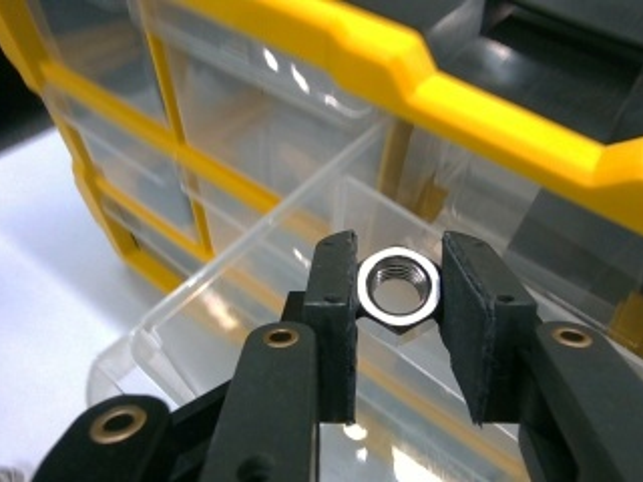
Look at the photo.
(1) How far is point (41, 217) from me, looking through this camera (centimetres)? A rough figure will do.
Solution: 48 cm
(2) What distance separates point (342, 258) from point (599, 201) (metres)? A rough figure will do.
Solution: 0.07 m
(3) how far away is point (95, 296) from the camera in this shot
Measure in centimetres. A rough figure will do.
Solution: 43 cm
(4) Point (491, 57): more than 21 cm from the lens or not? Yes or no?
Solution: no
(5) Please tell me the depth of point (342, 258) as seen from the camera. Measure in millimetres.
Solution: 92 mm
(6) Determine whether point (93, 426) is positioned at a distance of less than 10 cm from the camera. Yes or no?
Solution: yes
